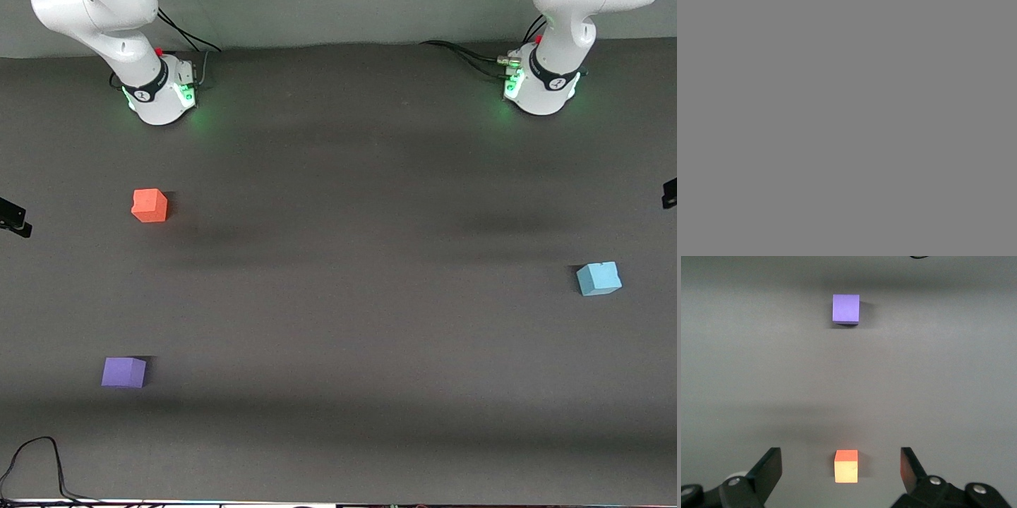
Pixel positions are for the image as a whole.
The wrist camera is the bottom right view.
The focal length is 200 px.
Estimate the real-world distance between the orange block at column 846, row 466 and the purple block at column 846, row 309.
The distance is about 39.8 centimeters.
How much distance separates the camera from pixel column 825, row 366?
Roughly 55.0 centimeters from the viewpoint.
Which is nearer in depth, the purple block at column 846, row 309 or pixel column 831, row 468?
Going with the purple block at column 846, row 309.
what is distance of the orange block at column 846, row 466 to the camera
The camera is 53.5 centimeters from the orange block at column 846, row 466.
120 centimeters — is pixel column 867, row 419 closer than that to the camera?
Yes
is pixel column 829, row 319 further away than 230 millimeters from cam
Yes
